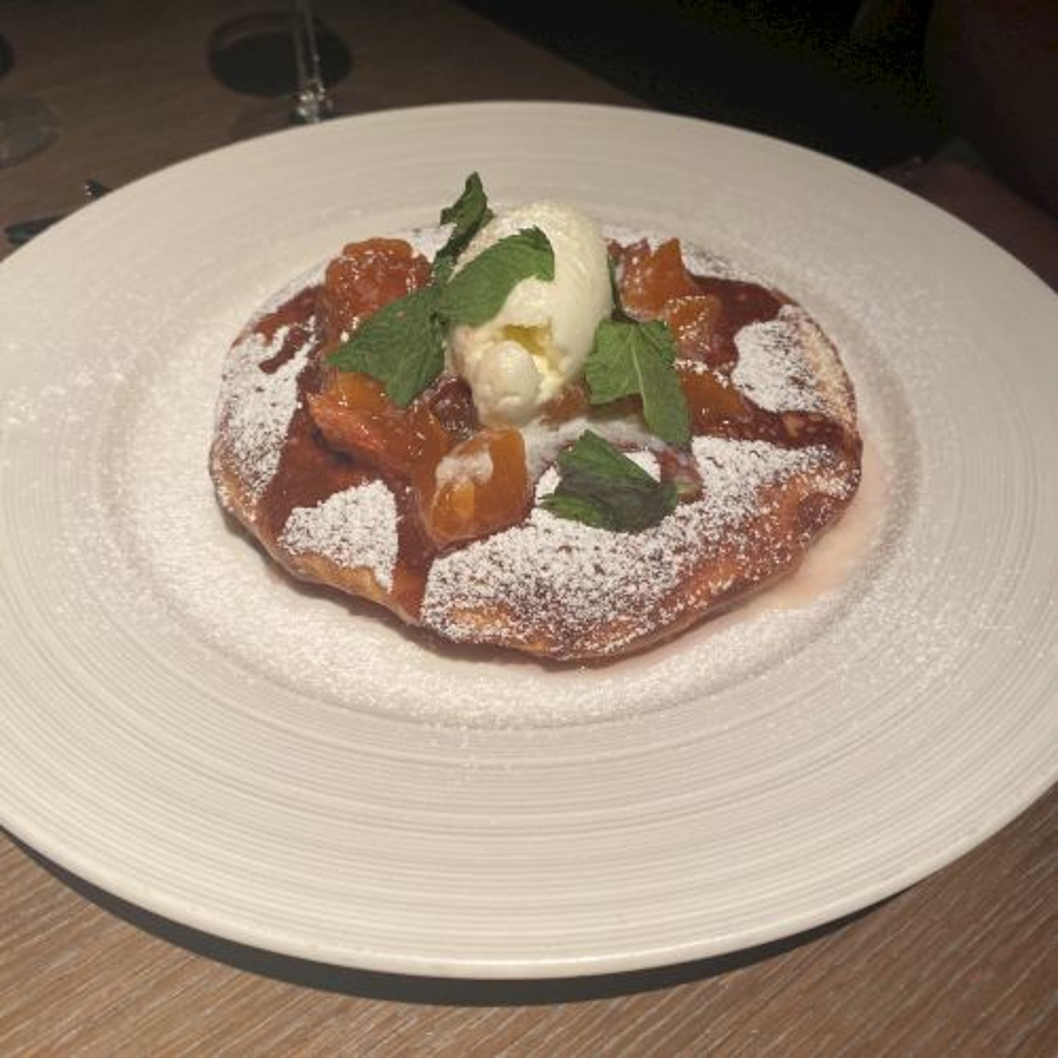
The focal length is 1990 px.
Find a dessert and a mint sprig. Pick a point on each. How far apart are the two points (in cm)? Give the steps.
Dessert: at (534, 430), depth ≈ 51.2 cm
Mint sprig: at (443, 301), depth ≈ 50.3 cm
Difference across the image ≈ 4.0 cm
Depth difference = 51.2 − 50.3 = 0.9 cm
Total distance = √(difference across the image² + depth difference²) = √(4.0² + 0.9²) = 4.1 cm
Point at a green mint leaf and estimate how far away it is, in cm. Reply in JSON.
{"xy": [608, 489], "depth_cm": 49.1}
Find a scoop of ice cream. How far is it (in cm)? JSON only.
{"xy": [536, 318], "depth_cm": 50.1}
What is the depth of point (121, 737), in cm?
45.4
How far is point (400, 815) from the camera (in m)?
0.439
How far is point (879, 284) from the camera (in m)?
0.594
